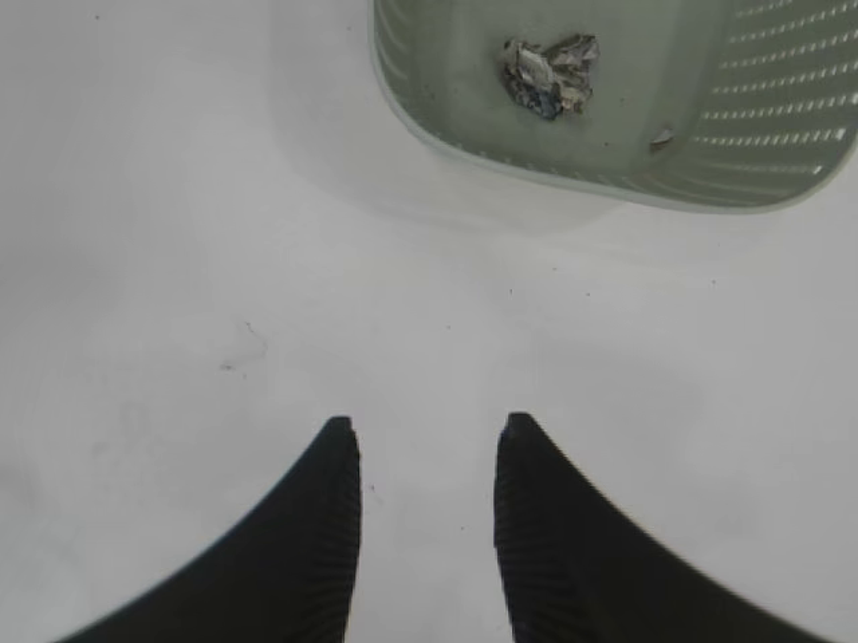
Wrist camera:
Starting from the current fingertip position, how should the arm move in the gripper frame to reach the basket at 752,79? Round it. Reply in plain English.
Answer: It needs 13 centimetres to the right, 4 centimetres up and 16 centimetres forward.
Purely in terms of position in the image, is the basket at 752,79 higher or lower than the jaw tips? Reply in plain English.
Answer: In the image, the basket at 752,79 appears higher than the jaw tips.
